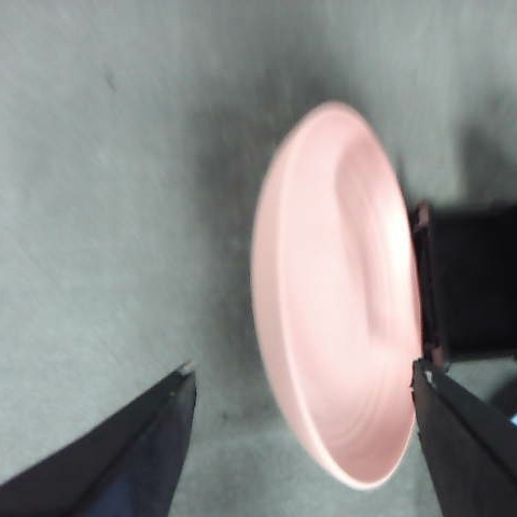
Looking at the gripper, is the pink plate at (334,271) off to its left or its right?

Right.

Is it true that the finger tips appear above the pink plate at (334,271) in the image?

No.

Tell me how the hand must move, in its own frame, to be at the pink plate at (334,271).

17 mm right, 44 mm down, 179 mm forward.

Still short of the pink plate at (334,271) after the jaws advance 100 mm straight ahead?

Yes.

